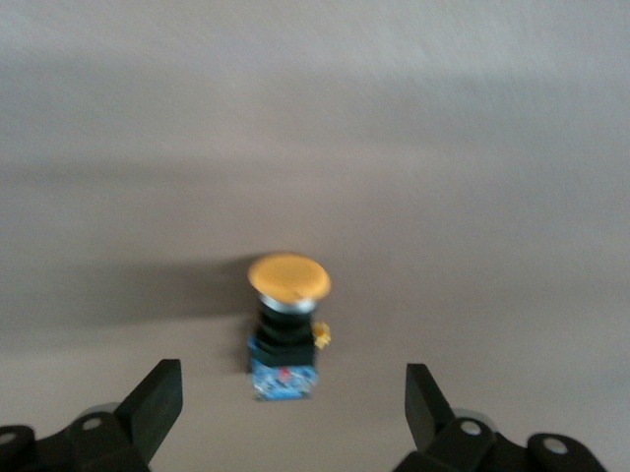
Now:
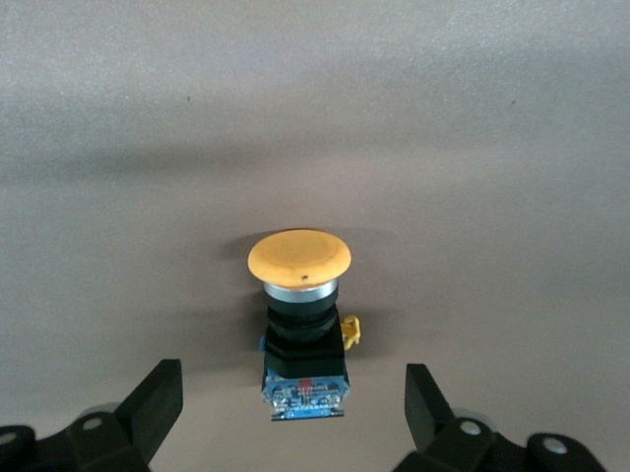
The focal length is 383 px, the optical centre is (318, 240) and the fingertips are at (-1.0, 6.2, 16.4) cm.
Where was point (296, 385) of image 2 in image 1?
[276, 373]
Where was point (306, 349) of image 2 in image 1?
[288, 346]
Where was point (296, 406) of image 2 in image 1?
[275, 389]
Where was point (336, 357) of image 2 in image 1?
[309, 353]
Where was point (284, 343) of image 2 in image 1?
[272, 341]
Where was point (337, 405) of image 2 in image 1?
[306, 389]
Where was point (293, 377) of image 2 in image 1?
[275, 366]
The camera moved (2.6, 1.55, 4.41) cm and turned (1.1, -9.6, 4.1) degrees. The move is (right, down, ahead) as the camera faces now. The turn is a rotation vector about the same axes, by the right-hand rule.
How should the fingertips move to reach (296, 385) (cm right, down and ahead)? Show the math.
In image 1: (276, 373)
Lens distortion: small
Corrected for the turn = (276, 373) rotated by (-1.1, 9.6, -4.1) degrees = (350, 381)
Shift in x = 350 − 296 = 54 px
Pixels from centre = 350 − 318 = 32 px
Depth = (focal length × move right − pixels from centre × move ahead) ÷ shift = (383 × 2.6 − 32 × 4.41) ÷ 54 = (995.8 − 141.12) ÷ 54 = 854.68 ÷ 54 = 15.8 cm
Right of the camera = (x − centre x) × depth ÷ focal length = (296 − 318) × 15.8 ÷ 383 = -0.9 cm
Down from the camera = (y − centre y) × depth ÷ focal length = (385 − 240) × 15.8 ÷ 383 = 6.0 cm
From the fingertips = (right, down, depth) − fingertips = (-0.9, 6.0, 15.8) − (-1.0, 6.2, 16.4) = (0.1, -0.2, -0.6) cm
Between the fingers? yes
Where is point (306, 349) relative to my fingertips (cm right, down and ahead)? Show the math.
In image 1: (288, 346)
Lens distortion: small
Corrected for the turn = (288, 346) rotated by (-1.1, 9.6, -4.1) degrees = (360, 354)
Shift in x = 360 − 306 = 54 px
Pixels from centre = 360 − 318 = 42 px
Depth = (focal length × move right − pixels from centre × move ahead) ÷ shift = (383 × 2.6 − 42 × 4.41) ÷ 54 = (995.8 − 185.22) ÷ 54 = 810.58 ÷ 54 = 15.0 cm
Right of the camera = (x − centre x) × depth ÷ focal length = (306 − 318) × 15.0 ÷ 383 = -0.5 cm
Down from the camera = (y − centre y) × depth ÷ focal length = (349 − 240) × 15.0 ÷ 383 = 4.3 cm
From the fingertips = (right, down, depth) − fingertips = (-0.5, 4.3, 15.0) − (-1.0, 6.2, 16.4) = (0.5, -1.9, -1.4) cm
Between the fingers? no
